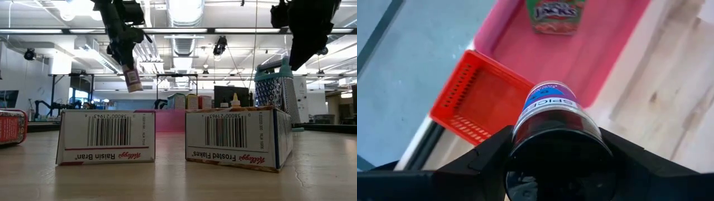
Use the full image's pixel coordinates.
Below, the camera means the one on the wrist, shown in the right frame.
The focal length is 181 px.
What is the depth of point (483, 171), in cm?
6.0
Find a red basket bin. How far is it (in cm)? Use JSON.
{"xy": [477, 95], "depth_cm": 31.0}
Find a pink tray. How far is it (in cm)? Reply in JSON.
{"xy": [602, 56], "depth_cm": 30.5}
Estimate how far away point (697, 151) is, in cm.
28.7
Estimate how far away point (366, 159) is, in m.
1.20
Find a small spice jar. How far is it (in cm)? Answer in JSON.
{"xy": [551, 104], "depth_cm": 9.2}
